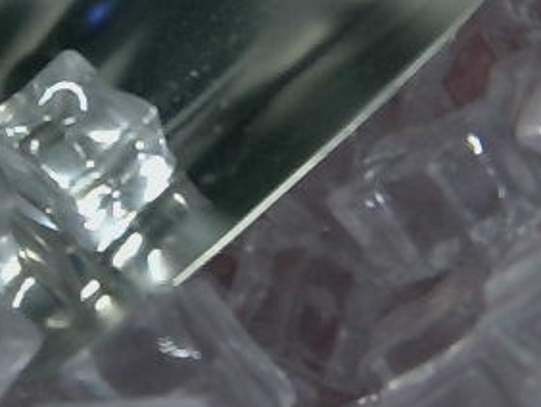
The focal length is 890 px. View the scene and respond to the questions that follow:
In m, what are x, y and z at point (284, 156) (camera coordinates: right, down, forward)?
(0.002, -0.008, 0.159)

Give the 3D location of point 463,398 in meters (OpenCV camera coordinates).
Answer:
(0.022, 0.023, 0.113)

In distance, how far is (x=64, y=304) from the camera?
13.8 cm

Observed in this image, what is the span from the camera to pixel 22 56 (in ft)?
0.556

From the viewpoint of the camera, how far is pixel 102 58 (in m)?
0.169

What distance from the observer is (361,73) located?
161 millimetres

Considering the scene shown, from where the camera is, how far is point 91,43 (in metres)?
0.170

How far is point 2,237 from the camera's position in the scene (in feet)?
0.447

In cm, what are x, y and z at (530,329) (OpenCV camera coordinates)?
(3.1, 1.5, 11.4)

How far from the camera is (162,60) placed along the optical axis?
168mm

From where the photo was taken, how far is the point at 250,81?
16.9cm

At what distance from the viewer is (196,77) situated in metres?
0.168
